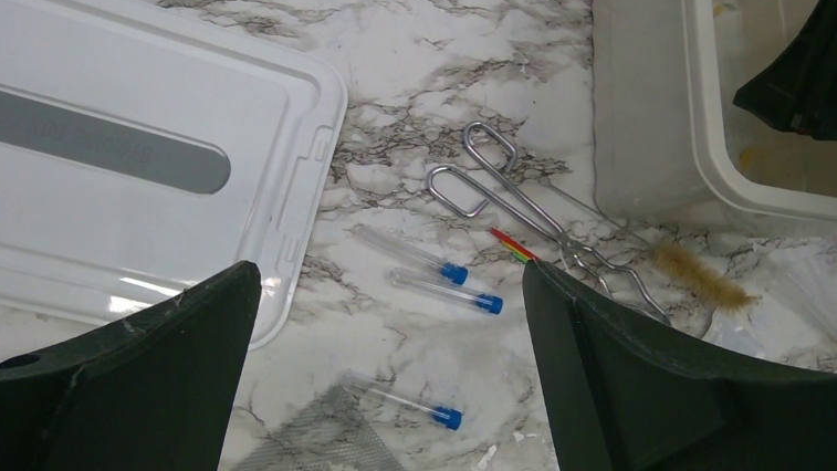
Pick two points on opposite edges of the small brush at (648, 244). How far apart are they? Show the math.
True size ≈ 20.4 cm
Edge pixels: (541, 178), (744, 304)
Apparent size = √((744 − 541)² + (304 − 178)²) = 239 px
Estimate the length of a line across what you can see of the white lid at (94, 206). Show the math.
True size ≈ 21.6 cm
Edge pixels: (63, 317), (151, 5)
Apparent size = √((151 − 63)² + (317 − 5)²) = 324 px
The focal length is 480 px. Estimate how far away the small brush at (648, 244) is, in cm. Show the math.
Depth = focal length × true size ÷ apparent size = 480 × 20.4 ÷ 239 = 41.0 cm
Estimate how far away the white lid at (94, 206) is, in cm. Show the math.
Depth = focal length × true size ÷ apparent size = 480 × 21.6 ÷ 324 = 32.0 cm
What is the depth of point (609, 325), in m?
0.093
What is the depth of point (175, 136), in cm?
31.5
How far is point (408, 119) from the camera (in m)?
0.373
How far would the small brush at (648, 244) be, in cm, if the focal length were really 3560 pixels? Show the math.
Depth = focal length × true size ÷ apparent size = 3560 × 20.4 ÷ 239 = 303.9 cm
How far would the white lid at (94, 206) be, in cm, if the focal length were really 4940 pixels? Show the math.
Depth = focal length × true size ÷ apparent size = 4940 × 21.6 ÷ 324 = 329.3 cm
